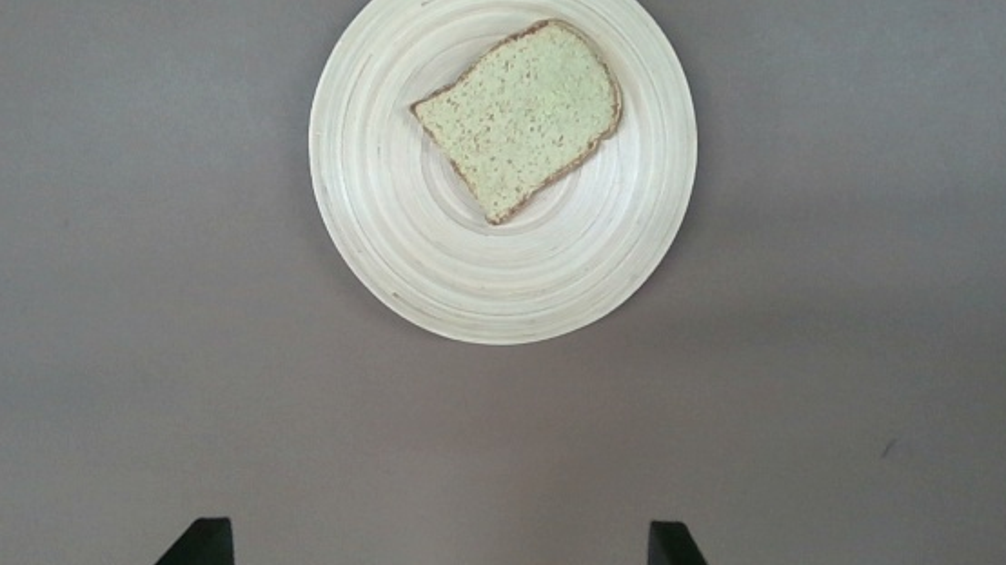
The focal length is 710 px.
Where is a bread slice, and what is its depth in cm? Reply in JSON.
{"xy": [534, 108], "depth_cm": 54.6}
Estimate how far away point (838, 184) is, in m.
0.583
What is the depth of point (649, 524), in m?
0.653
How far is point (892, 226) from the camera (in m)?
0.588
